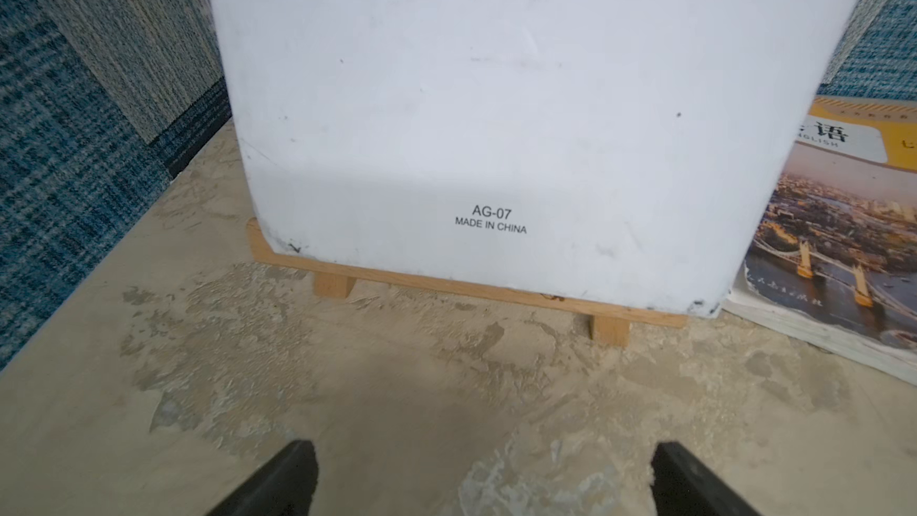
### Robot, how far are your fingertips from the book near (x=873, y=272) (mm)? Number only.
248

